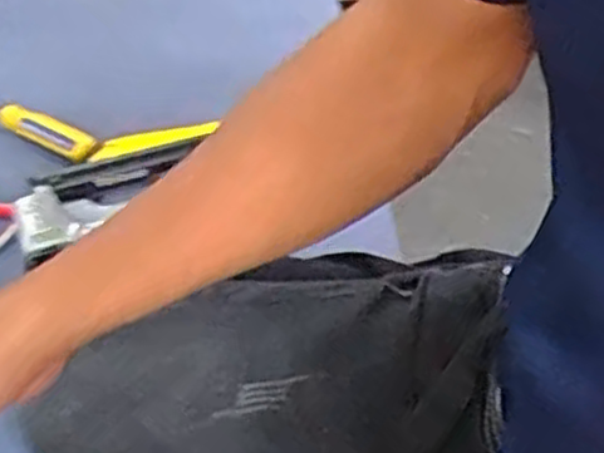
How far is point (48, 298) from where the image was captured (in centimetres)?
41.8

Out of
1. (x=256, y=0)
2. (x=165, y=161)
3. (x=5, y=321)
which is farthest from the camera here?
(x=256, y=0)

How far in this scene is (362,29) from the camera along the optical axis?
1.344 ft

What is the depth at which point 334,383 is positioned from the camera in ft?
1.702

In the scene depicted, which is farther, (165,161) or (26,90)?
(26,90)

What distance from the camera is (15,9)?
1069 mm

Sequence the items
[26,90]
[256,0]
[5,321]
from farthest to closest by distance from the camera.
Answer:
[256,0] > [26,90] > [5,321]

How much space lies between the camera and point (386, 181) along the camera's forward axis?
424 millimetres

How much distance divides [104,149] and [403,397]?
1.425 ft

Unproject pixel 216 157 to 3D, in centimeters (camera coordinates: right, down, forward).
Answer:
(-4.0, -3.2, 42.2)

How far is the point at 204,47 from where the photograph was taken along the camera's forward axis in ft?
3.714

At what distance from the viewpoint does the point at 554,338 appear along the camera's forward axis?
39.3cm

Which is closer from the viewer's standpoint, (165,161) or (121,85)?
(165,161)

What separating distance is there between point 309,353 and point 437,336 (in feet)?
0.242

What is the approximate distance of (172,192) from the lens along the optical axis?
424mm

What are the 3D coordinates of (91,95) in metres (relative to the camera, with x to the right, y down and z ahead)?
(-0.246, -0.152, 1.058)

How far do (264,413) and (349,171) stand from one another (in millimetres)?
176

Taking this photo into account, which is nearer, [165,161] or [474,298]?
[474,298]

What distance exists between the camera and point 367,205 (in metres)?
0.427

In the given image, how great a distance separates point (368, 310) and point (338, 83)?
17.2 centimetres

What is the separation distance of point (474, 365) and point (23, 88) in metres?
0.709

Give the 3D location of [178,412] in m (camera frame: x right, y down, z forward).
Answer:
(-0.072, 0.109, 0.539)

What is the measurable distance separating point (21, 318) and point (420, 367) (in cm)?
21.7
